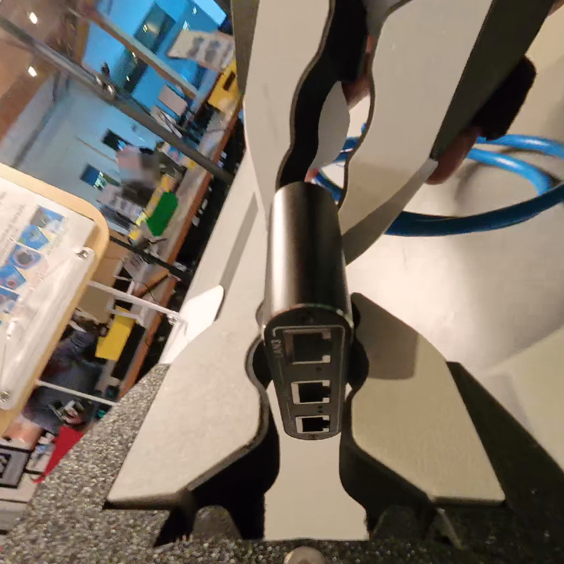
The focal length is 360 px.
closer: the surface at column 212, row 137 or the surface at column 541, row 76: The surface at column 541, row 76
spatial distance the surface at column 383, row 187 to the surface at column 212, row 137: 250.4 centimetres
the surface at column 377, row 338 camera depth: 9.9 centimetres
